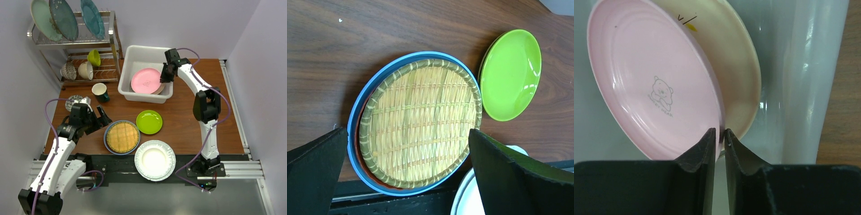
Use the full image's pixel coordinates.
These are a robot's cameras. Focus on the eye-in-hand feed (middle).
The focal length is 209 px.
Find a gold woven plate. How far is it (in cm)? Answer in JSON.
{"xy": [421, 122], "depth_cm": 27.8}
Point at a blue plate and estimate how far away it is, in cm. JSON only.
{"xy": [352, 128], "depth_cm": 22.7}
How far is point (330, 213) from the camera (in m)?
0.267
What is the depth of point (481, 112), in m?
0.304
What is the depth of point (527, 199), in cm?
7.0
